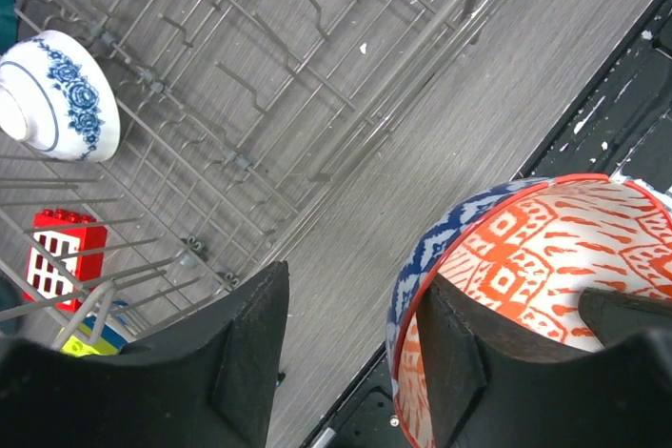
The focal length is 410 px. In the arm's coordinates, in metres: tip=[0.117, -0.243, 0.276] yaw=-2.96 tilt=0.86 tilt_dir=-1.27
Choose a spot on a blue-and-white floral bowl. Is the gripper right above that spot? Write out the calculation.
Blue-and-white floral bowl: at (49, 92)
Spot straight below the gripper: (390, 234)
Gap right in the image ≈ -0.267 m
Gap up in the image ≈ 0.118 m
Image right, in the arm's axes = (cos(yaw), sin(yaw)) = (cos(-2.96), sin(-2.96)) = (-0.984, -0.181)
Image up, in the arm's axes = (-sin(yaw), cos(yaw)) = (0.181, -0.984)
Move = gap right · image right + gap up · image up = -0.267 · (-0.984, -0.181) + 0.118 · (0.181, -0.984) = (0.284, -0.068) m
Goal = tip + move = (0.117, -0.243) + (0.284, -0.068) = (0.401, -0.311) m
Distance to move = √(0.284² + (-0.068)²) = 0.292 m
Lined up (within 0.02 m)? 0.292 ≥ 0.02, so no
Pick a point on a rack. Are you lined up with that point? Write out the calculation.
Rack: at (268, 83)
Spot straight below the gripper: (390, 234)
Gap right in the image ≈ -0.123 m
Gap up in the image ≈ 0.154 m
Image right, in the arm's axes = (cos(yaw), sin(yaw)) = (cos(-2.96), sin(-2.96)) = (-0.984, -0.181)
Image up, in the arm's axes = (-sin(yaw), cos(yaw)) = (0.181, -0.984)
Move = gap right · image right + gap up · image up = -0.123 · (-0.984, -0.181) + 0.154 · (0.181, -0.984) = (0.149, -0.129) m
Goal = tip + move = (0.117, -0.243) + (0.149, -0.129) = (0.266, -0.372) m
Distance to move = √(0.149² + (-0.129)²) = 0.197 m
Lined up (within 0.02 m)? 0.197 ≥ 0.02, so no
